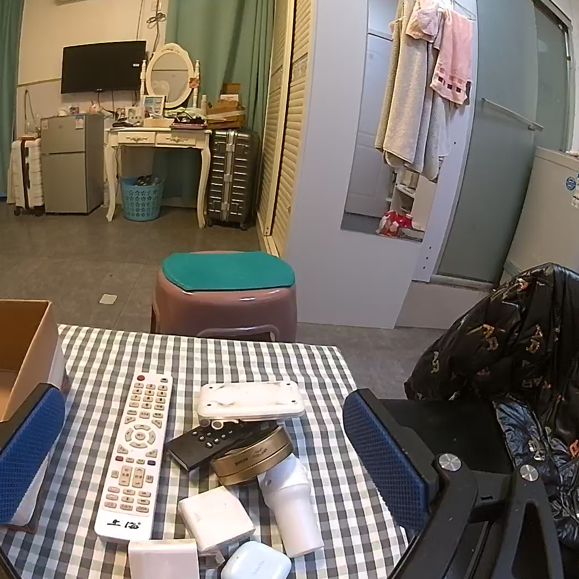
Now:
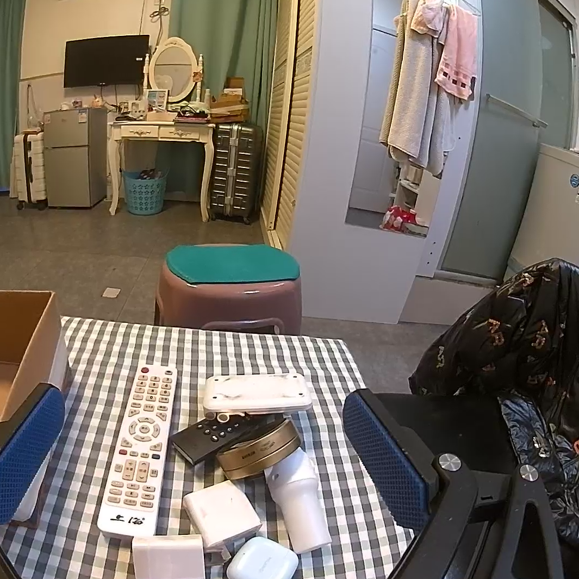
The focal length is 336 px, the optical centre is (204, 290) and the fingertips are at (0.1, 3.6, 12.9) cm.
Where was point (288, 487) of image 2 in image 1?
[280, 493]
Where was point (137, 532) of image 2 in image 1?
[133, 536]
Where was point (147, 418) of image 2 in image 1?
[142, 425]
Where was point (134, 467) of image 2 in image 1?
[130, 473]
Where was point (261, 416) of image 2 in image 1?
[255, 423]
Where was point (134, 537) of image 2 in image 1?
[130, 542]
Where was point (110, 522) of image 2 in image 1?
[107, 527]
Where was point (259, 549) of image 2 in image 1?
[252, 553]
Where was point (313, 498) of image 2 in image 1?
[305, 503]
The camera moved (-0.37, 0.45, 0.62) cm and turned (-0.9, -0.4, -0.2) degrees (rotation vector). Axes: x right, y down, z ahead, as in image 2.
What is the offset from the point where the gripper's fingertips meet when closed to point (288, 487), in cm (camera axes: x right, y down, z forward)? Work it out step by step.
In image 1: (280, 493)
Lens distortion: too large to triangulate
Depth ≈ 24.2 cm
Right of the camera ≈ 7.1 cm
Down from the camera ≈ 16.7 cm
Offset = (right, down, depth) - fingertips = (7.1, 16.7, 24.2) - (0.1, 3.6, 12.9) = (7.0, 13.1, 11.3) cm
Between the fingers? no
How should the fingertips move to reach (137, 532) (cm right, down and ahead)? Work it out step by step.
In image 1: (133, 536)
Lens distortion: too large to triangulate
Depth ≈ 21.5 cm
Right of the camera ≈ -5.4 cm
Down from the camera ≈ 19.6 cm
Offset = (right, down, depth) - fingertips = (-5.4, 19.6, 21.5) - (0.1, 3.6, 12.9) = (-5.5, 16.0, 8.6) cm
Between the fingers? no
